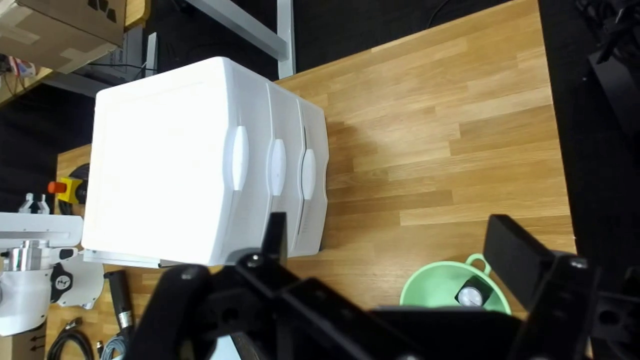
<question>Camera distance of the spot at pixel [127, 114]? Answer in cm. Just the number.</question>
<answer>60.9</answer>
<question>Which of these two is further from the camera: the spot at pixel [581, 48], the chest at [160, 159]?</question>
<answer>spot at pixel [581, 48]</answer>
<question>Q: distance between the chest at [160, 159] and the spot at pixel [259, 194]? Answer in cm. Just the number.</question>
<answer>17.1</answer>
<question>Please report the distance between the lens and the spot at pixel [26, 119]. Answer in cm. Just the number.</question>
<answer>188.6</answer>
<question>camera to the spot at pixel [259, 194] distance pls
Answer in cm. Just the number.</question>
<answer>49.8</answer>
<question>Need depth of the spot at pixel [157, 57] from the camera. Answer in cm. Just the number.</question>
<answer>232.8</answer>
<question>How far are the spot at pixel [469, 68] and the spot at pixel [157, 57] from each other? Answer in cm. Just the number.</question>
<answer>223.4</answer>
